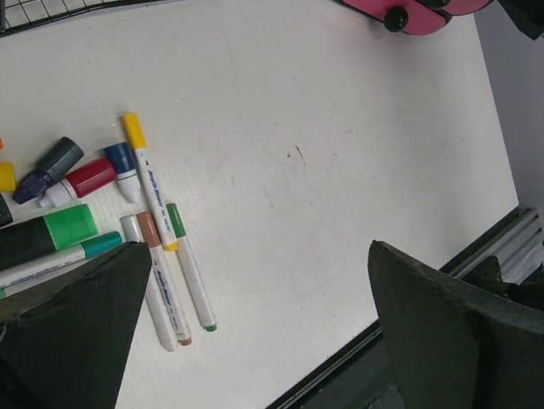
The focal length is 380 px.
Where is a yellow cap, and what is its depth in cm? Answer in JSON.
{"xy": [133, 124], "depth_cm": 32.0}
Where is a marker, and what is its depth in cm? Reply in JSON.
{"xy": [150, 185], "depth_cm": 32.2}
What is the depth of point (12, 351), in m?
0.069
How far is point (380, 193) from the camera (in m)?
0.501
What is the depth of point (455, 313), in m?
0.081
